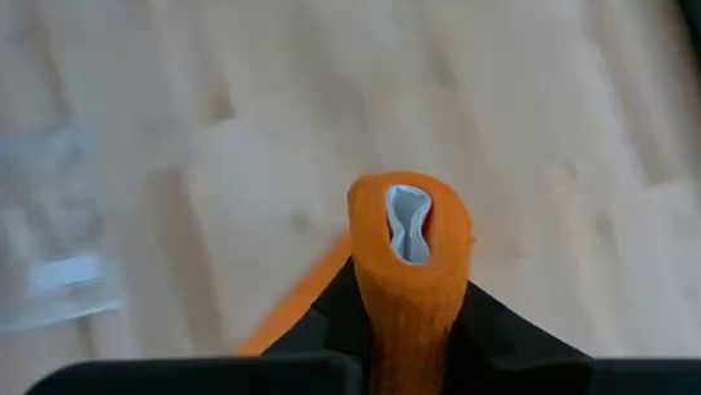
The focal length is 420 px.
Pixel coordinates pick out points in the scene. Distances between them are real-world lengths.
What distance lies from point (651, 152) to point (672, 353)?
137mm

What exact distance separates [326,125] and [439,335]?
0.248 m

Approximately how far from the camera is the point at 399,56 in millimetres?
300

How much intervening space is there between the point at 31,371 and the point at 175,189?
0.621ft

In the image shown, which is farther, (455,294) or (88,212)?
(88,212)

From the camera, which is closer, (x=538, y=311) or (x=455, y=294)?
(x=455, y=294)

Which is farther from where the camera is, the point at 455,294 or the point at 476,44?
the point at 476,44

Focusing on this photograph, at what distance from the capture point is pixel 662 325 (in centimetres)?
27.4

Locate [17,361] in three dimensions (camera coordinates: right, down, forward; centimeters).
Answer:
(-26.8, 13.1, 33.0)

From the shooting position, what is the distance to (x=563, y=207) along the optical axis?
284 mm

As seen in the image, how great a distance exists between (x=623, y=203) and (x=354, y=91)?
20.4 cm

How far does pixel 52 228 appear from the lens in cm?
32.9

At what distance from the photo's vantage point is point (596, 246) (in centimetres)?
28.1

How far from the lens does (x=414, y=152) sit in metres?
0.298

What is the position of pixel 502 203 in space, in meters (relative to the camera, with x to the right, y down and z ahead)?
(0.107, 0.005, 0.289)

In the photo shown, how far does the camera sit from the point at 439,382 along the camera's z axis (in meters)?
0.077

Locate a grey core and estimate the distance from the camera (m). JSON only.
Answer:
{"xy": [409, 226], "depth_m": 0.082}

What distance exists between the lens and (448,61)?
0.296 metres
